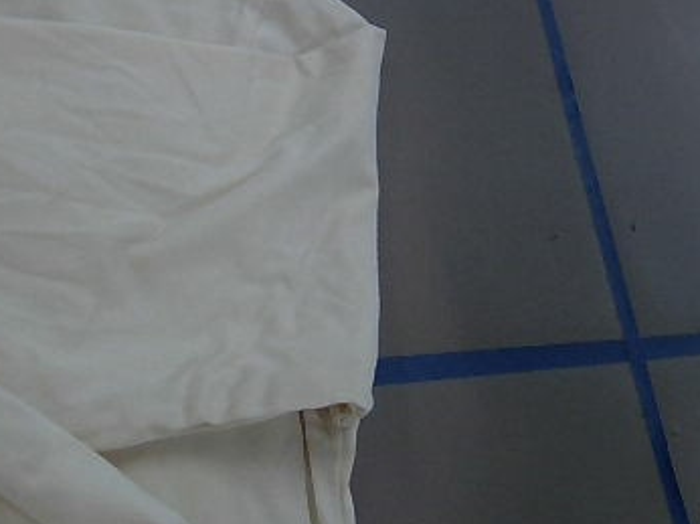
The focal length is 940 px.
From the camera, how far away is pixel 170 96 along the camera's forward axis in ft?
1.05

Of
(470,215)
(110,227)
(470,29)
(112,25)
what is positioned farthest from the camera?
(470,29)

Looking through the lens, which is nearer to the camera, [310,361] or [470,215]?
[310,361]

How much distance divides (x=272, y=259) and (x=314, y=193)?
31 millimetres

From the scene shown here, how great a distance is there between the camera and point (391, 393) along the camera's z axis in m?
0.34

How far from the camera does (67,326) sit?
0.895ft

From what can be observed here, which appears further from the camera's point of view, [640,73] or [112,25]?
[640,73]

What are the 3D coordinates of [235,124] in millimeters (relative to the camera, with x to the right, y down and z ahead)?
(-40, -49, 330)

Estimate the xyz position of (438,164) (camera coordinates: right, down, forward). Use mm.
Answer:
(36, -40, 389)

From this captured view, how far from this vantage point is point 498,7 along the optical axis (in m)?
0.45

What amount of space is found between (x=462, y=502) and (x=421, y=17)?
0.674 ft

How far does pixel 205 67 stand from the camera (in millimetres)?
331

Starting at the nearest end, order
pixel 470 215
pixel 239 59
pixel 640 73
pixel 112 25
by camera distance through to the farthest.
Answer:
pixel 112 25 → pixel 239 59 → pixel 470 215 → pixel 640 73

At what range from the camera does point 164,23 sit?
1.080 ft

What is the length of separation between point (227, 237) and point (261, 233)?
0.043 feet

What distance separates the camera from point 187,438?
0.938ft

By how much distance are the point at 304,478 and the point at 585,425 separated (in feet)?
0.45

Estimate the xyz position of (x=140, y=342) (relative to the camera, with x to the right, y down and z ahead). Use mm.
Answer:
(-63, 25, 283)

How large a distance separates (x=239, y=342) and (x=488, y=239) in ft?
0.44

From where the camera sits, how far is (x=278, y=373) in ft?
0.97

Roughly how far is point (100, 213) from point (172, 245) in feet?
0.08

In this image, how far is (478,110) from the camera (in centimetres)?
41.4

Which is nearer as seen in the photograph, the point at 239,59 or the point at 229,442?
the point at 229,442
